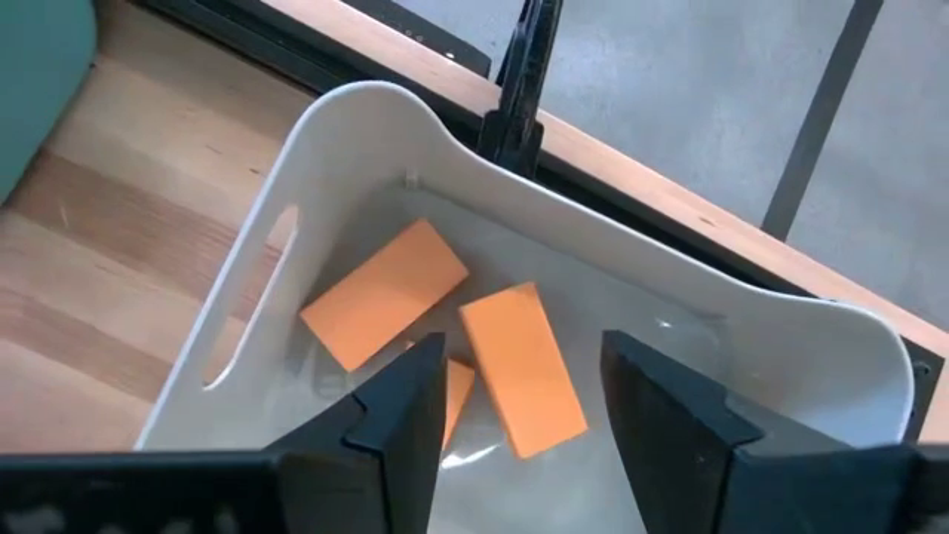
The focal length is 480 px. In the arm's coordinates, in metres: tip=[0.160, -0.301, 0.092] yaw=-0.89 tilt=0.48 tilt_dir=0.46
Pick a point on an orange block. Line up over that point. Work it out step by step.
Orange block: at (522, 365)
Where the gripper would land: (488, 339)
Gap right in the picture ~ 0.014 m
Gap up in the picture ~ -0.010 m
Picture right, in the arm's axes = (cos(yaw), sin(yaw)) = (cos(-0.89), sin(-0.89)) = (0.629, -0.777)
Picture up, in the arm's axes = (-sin(yaw), cos(yaw)) = (0.777, 0.629)
Move = gap right * picture right + gap up * picture up = 0.014 * (0.629, -0.777) + (-0.010) * (0.777, 0.629) = (0.001, -0.017) m
New position = tip + move = (0.160, -0.301) + (0.001, -0.017) = (0.161, -0.318) m
Length of the move = sqrt(0.001**2 + (-0.017)**2) = 0.017 m
Lined up already (within 0.02 m)? 0.017 < 0.02, so yes
